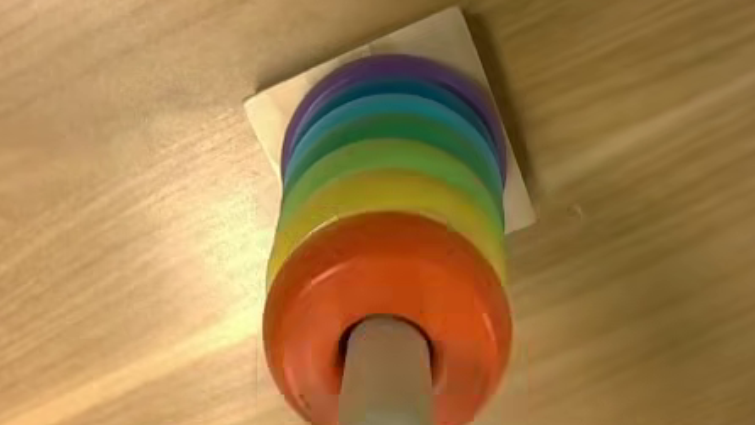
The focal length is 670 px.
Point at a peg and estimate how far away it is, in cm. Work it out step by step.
Position in the image: (386, 420)
Opposite edges: (339, 406), (434, 406)
Apparent span = 434 - 339 = 95 px
Actual span: about 1.3 cm
Distance = focal length * actual span / apparent span = 670 * 1.3 / 95 = 9.2 cm
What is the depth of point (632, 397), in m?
0.30
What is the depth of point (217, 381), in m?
0.30
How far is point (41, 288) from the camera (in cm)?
28.7
